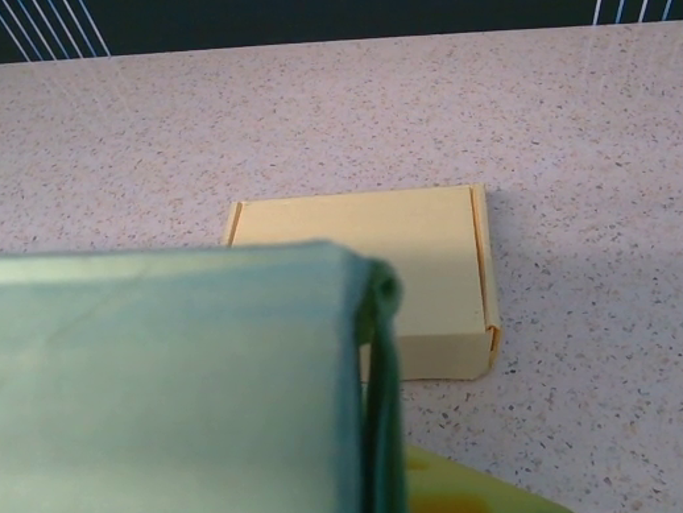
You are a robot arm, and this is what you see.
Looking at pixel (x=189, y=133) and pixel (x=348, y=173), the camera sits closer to pixel (x=348, y=173).
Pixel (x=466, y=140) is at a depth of 0.389 m.
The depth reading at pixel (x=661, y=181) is 0.331 m.
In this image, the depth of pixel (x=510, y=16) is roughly 0.466 m.
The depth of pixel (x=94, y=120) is 0.502 m.
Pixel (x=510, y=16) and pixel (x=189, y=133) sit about 0.307 m from each other.
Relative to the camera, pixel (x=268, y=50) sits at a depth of 0.529 m.
